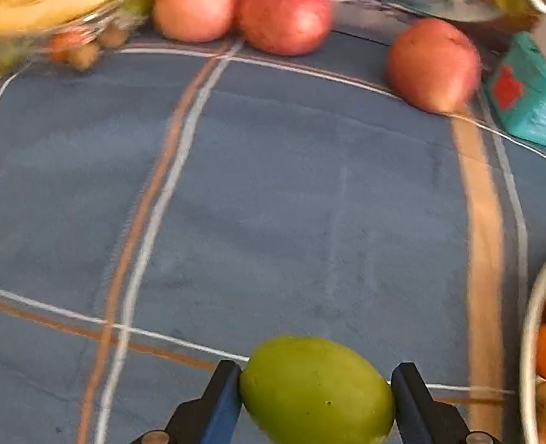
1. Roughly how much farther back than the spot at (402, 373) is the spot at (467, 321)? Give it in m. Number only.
0.092
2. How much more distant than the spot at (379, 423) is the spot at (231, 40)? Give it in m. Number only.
0.204
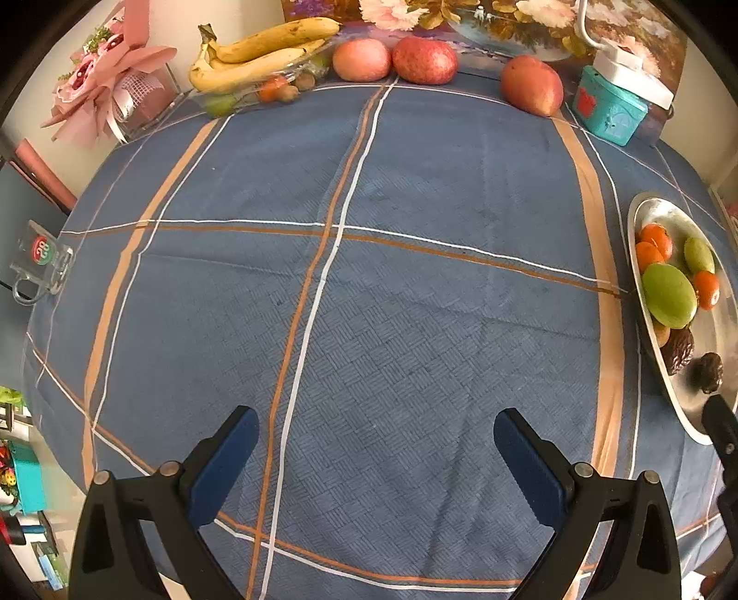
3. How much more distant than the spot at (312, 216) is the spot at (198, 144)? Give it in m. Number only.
0.057
